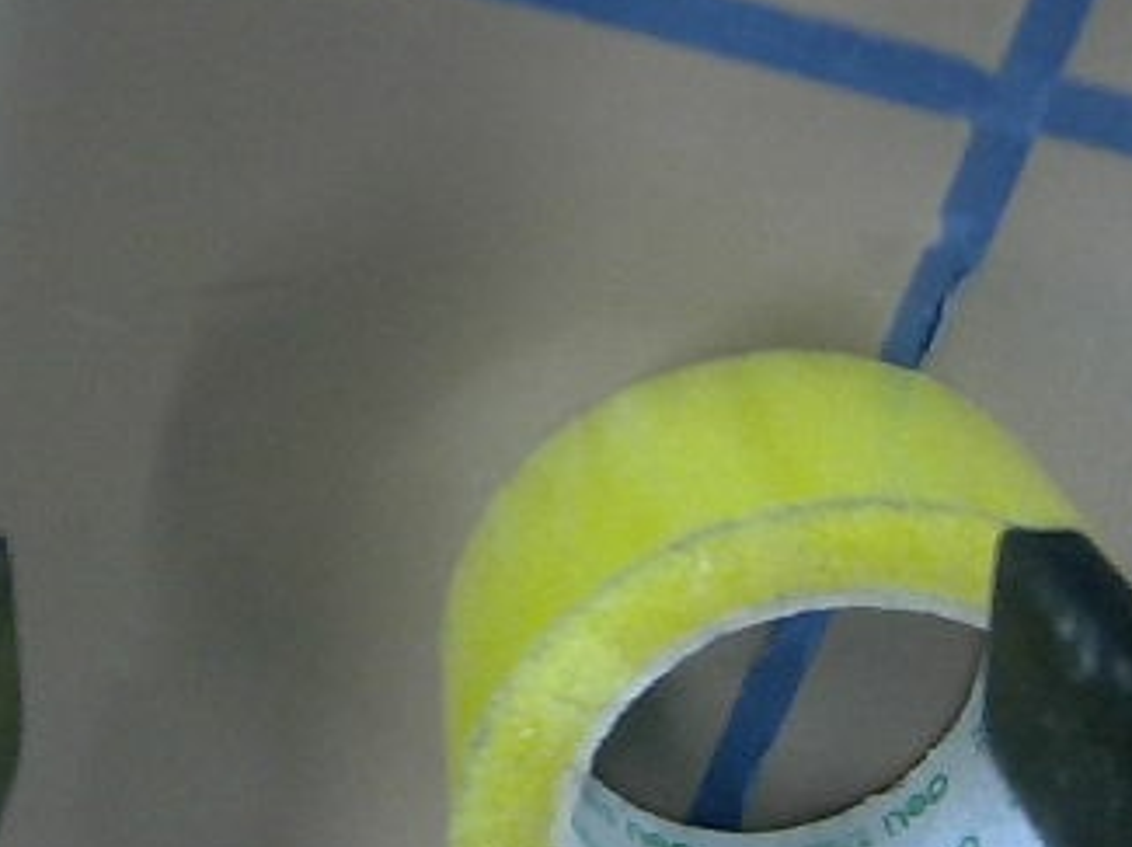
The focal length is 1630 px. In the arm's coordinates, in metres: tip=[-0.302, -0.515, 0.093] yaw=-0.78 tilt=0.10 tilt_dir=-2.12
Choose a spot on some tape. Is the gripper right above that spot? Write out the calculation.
Tape: pixel (726, 496)
Going straight down, the gripper lands at: (452, 243)
Offset right in the image ≈ 0.036 m
Offset up in the image ≈ -0.025 m
Image right, in the arm's axes = (cos(yaw), sin(yaw)) = (cos(-0.78), sin(-0.78)) = (0.711, -0.703)
Image up, in the arm's axes = (-sin(yaw), cos(yaw)) = (0.703, 0.711)
Move = offset right × image right + offset up × image up = 0.036 × (0.711, -0.703) + (-0.025) × (0.703, 0.711) = (0.008, -0.043) m
Target = tip + move = (-0.302, -0.515) + (0.008, -0.043) = (-0.294, -0.558) m
Distance to move = √(0.008² + (-0.043)²) = 0.044 m
Lined up (within 0.02 m)? 0.044 ≥ 0.02, so no
